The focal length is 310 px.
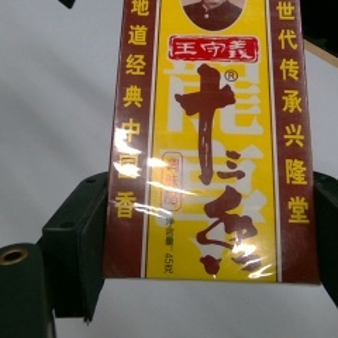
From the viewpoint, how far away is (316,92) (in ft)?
1.198

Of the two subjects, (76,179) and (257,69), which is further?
(76,179)

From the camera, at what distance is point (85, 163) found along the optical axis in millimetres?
246

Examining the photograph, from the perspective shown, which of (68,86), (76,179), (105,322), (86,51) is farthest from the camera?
(86,51)

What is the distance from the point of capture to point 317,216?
75 millimetres

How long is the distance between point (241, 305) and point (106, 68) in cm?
26.3

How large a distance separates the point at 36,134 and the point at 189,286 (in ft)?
0.568

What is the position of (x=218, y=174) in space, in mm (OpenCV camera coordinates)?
(13, 1, 79)

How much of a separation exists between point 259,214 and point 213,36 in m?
0.054

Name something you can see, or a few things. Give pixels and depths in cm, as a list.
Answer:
- box (206, 141): 8.2 cm

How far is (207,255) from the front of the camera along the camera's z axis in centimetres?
7.5

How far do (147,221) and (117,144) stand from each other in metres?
0.022

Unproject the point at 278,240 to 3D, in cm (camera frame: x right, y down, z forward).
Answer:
(2.7, 1.8, 7.4)

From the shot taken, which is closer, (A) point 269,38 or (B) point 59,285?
(B) point 59,285

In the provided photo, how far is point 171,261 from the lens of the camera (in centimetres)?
7.5

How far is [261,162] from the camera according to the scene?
0.080 metres

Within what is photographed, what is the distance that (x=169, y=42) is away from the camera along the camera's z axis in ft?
0.297

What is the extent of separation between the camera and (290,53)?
3.43 inches
